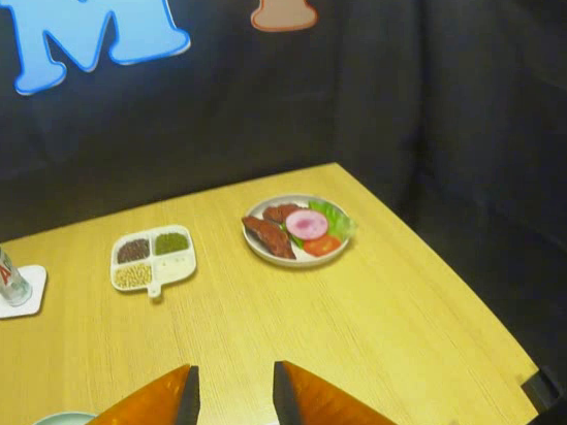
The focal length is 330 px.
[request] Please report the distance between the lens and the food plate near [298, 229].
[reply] About 0.615 m
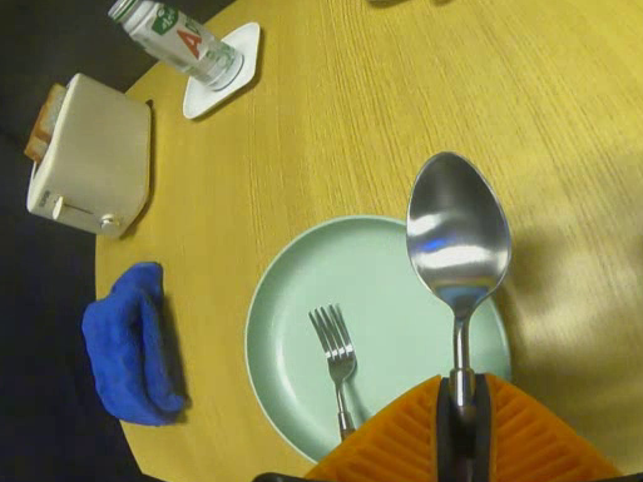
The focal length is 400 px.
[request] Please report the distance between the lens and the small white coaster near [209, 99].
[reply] About 0.467 m
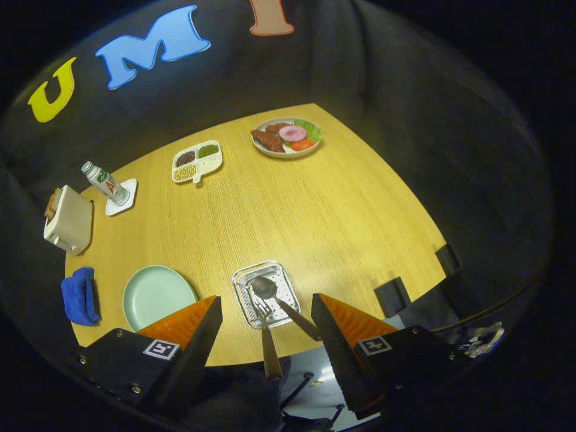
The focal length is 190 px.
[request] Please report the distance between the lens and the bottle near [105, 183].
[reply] About 0.329 m
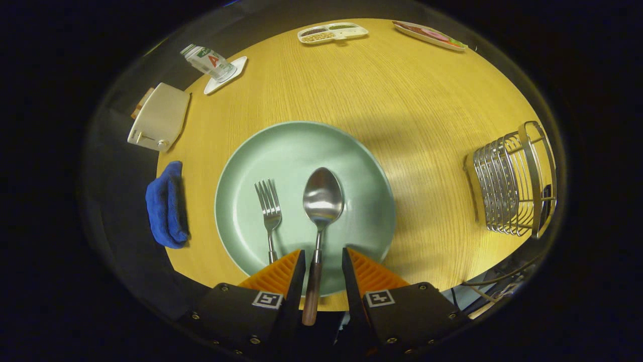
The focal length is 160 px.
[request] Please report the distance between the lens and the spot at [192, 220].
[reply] About 0.226 m
